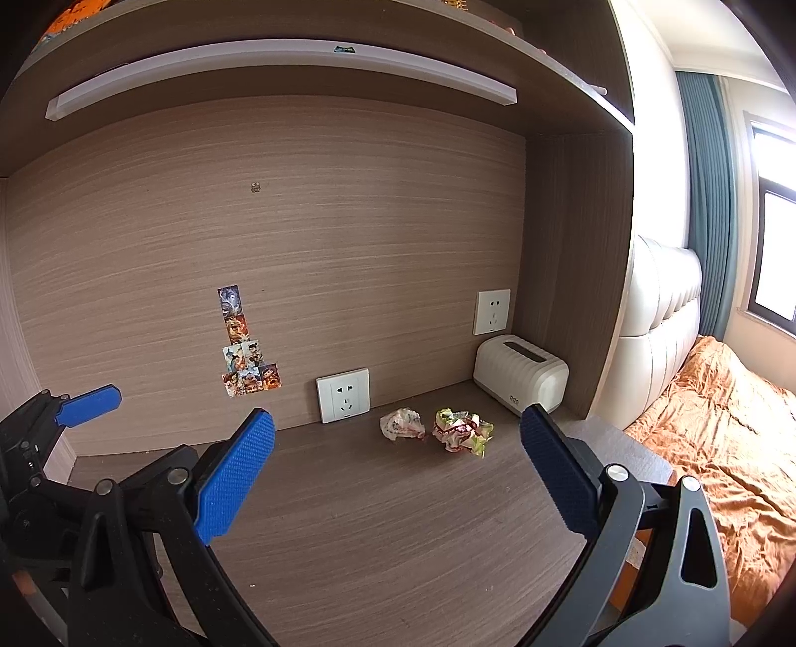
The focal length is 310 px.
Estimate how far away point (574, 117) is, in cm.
30.3
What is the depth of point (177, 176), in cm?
26.9
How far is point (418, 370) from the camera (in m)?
0.541
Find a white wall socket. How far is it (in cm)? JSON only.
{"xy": [344, 396], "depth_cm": 47.7}
